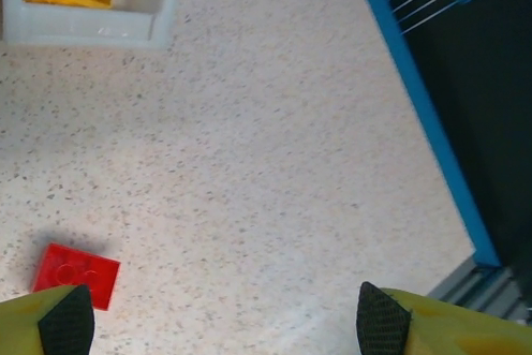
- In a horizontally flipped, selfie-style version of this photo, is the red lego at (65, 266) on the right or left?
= right
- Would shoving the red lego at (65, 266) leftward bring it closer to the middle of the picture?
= no
